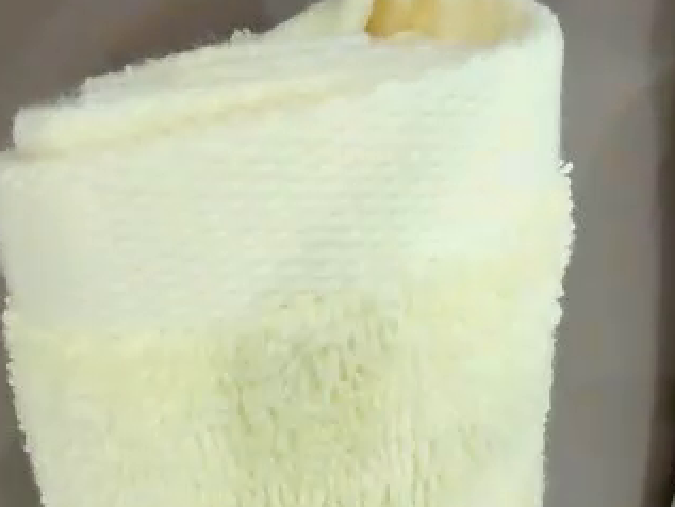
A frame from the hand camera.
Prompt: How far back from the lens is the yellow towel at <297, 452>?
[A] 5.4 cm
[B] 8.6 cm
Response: [B]

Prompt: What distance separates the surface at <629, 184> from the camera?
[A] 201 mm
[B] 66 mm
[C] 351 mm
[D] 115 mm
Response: [A]

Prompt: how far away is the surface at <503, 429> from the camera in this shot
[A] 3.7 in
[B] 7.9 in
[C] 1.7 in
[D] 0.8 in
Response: [A]

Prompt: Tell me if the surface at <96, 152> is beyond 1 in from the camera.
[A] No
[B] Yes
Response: [B]

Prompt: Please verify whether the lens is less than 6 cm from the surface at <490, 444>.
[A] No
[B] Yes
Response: [A]

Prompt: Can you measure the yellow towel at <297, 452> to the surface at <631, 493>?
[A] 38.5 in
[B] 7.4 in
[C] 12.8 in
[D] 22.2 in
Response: [B]

